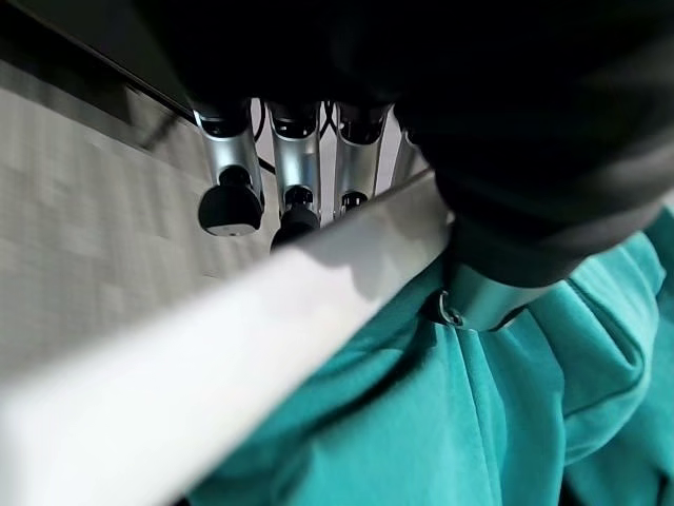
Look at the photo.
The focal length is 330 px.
How much distance separates the camera from the point at (34, 113)? Answer: 95 cm
How much distance separates the camera from the point at (309, 133)? Answer: 13 cm
How much distance separates the camera from the point at (44, 233)? Answer: 80 cm
How much distance separates the camera from the point at (14, 83)? Answer: 94 cm
